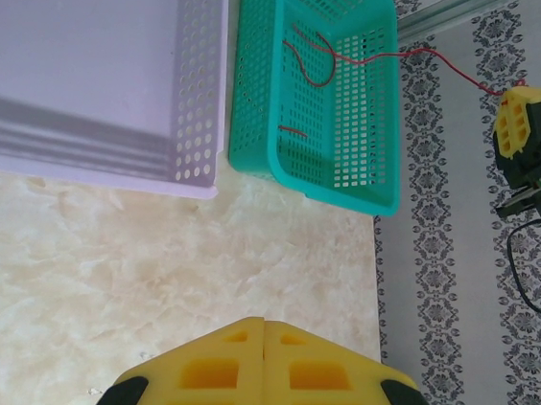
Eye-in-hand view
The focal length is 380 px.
Query: how far is it the patterned wall at 459,255 to pixel 518,220
Report lengths in metres. Format: JSON
Result: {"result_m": 0.105}
Query: Measure how far pixel 218,39 and pixel 189,168 are from each other. Report lengths in metres. Format: JSON
Result: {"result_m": 0.127}
Query: Say the depth of pixel 415,56. Report lengths in metres. Format: JSON
Result: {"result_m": 0.730}
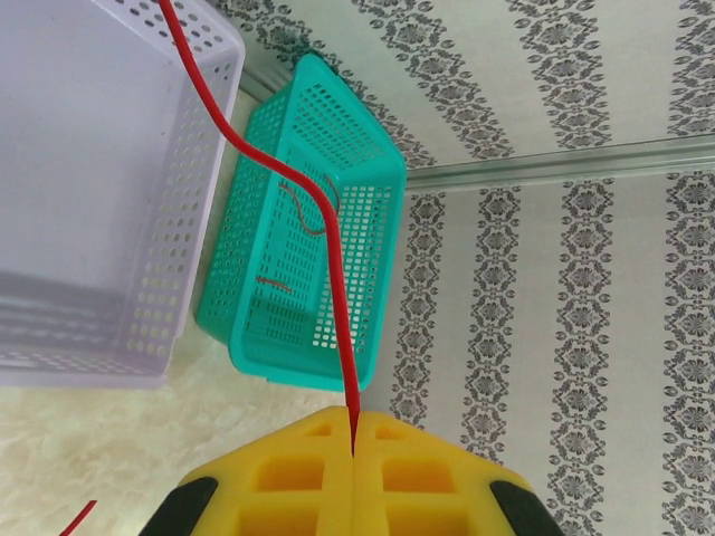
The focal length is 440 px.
Query: how far is it pixel 76,382 to pixel 275,232
Report lengths in metres. Format: JSON
Result: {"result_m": 0.319}
Query: Measure how far pixel 364,92 and pixel 182,280 are from each other. Report lengths in metres. Format: JSON
Result: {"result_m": 0.363}
Query: Say the depth of pixel 275,232. Report lengths in metres. Format: JSON
Result: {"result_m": 0.583}
